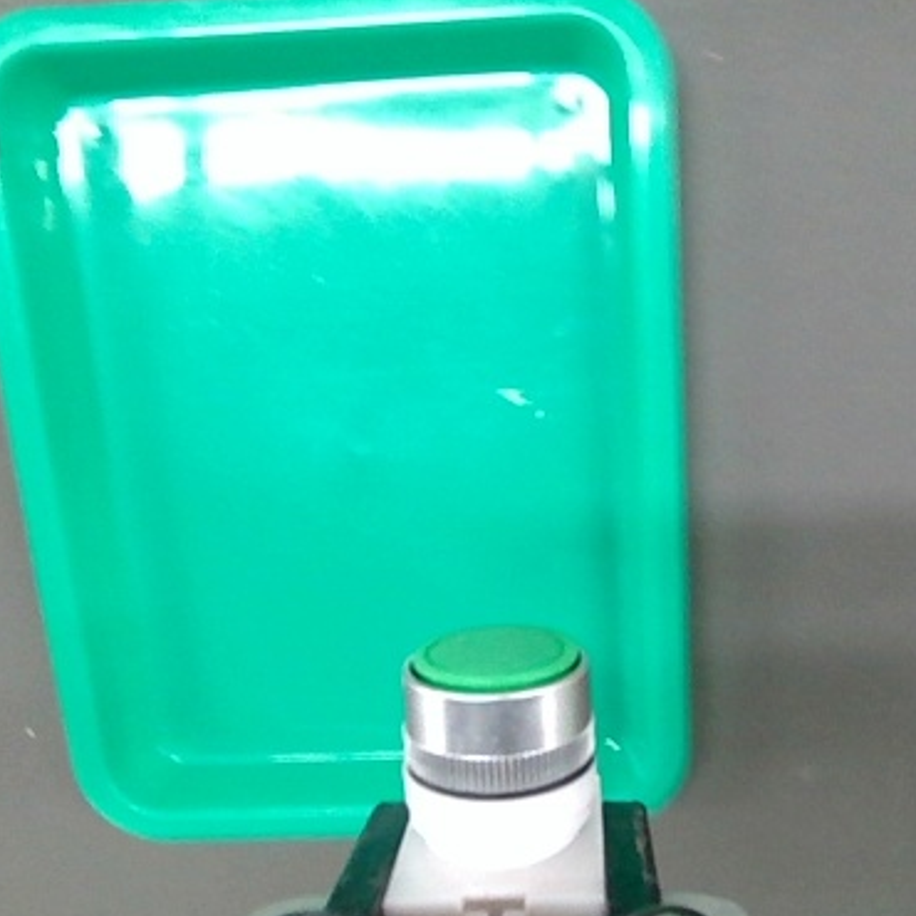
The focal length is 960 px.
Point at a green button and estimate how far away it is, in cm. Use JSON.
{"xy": [496, 657], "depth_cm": 14.8}
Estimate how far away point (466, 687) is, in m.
0.139
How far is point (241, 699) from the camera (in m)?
0.429
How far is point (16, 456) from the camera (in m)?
0.380
